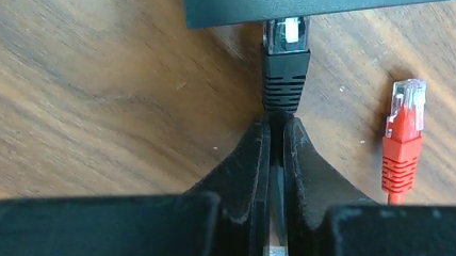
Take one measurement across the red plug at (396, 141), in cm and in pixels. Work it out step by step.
Actual size ≈ 1.4 cm
Endpoints: (383, 140), (421, 143)
Size in pixels = sqrt((421 - 383)^2 + (143 - 140)^2) = 38 px
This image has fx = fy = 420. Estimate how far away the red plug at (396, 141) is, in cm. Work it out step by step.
Distance = focal length * actual size / size in pixels = 420 * 1.4 / 38 = 15.5 cm
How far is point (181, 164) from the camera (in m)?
0.151
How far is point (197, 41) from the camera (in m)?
0.132
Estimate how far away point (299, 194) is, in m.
0.079
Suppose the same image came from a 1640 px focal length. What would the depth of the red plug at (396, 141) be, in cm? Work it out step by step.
Distance = focal length * actual size / size in pixels = 1640 * 1.4 / 38 = 60.4 cm
